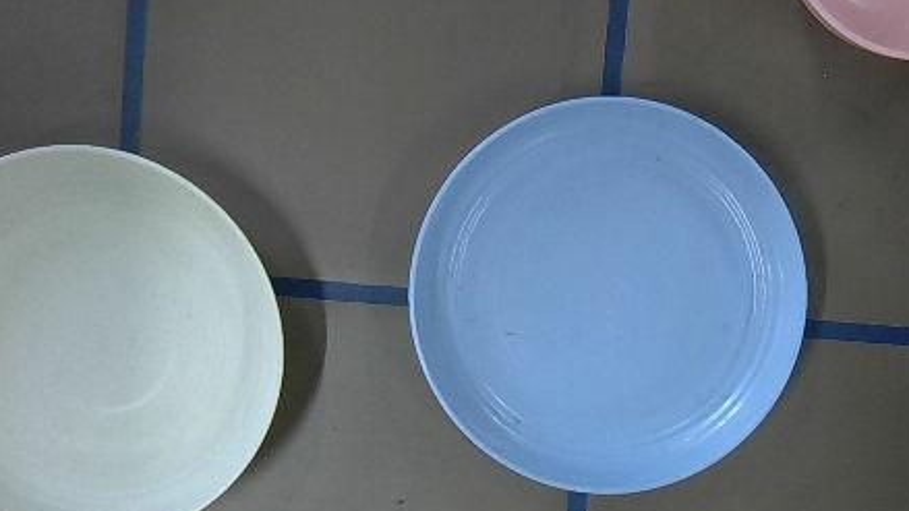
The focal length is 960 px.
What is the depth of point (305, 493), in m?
0.515
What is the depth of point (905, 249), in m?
0.512
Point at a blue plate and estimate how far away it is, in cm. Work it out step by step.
Location: (611, 274)
Edges: (411, 294), (806, 294)
Size in pixels = 806 − 411 = 395 px
Physical size ≈ 20.2 cm
Depth = focal length × physical size ÷ size in pixels = 960 × 20.2 ÷ 395 = 49.1 cm
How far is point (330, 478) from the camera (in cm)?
51.5
